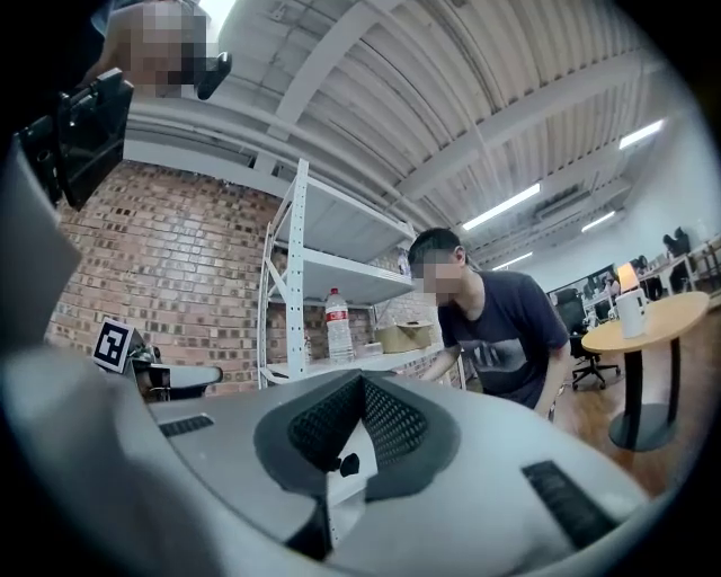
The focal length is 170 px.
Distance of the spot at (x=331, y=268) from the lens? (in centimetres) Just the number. 66
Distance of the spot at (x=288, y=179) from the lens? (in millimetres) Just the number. 1557
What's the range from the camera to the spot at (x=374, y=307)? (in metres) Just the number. 1.52
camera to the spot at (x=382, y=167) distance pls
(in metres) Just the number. 1.75
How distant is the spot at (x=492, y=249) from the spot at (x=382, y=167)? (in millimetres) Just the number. 3332
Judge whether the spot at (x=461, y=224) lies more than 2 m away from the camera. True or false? true
